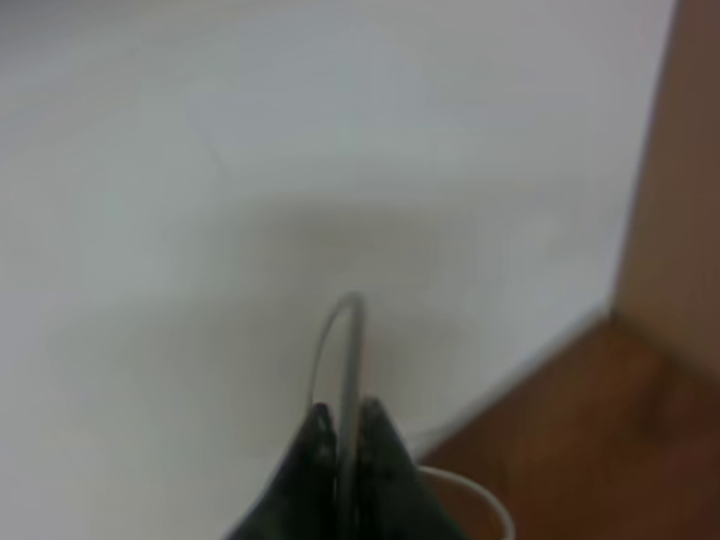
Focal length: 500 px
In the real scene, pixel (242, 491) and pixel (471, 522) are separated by 16.9 centimeters, point to point.
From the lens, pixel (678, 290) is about 39.4 centimeters away.
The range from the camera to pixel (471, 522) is 36.5 centimeters.
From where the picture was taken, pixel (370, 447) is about 7.3 centimeters away.
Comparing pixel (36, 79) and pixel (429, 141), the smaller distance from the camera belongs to pixel (36, 79).
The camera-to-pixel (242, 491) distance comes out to 30.9 centimeters.
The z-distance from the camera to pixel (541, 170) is 31.6 centimeters.
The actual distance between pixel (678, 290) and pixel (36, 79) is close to 42.8 centimeters.
